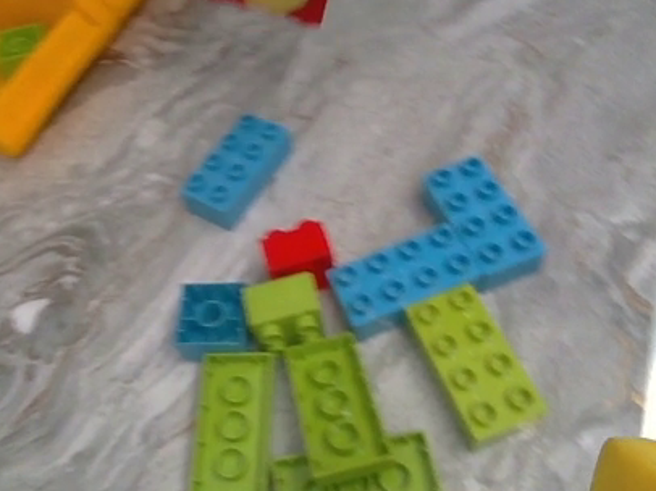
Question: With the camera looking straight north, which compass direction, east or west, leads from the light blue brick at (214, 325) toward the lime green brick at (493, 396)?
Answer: East

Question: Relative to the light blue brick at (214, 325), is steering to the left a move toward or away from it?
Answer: Toward

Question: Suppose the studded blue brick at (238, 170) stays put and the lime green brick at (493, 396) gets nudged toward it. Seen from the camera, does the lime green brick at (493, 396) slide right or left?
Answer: Left

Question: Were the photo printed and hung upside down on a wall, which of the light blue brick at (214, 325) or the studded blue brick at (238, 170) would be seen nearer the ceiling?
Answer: The light blue brick

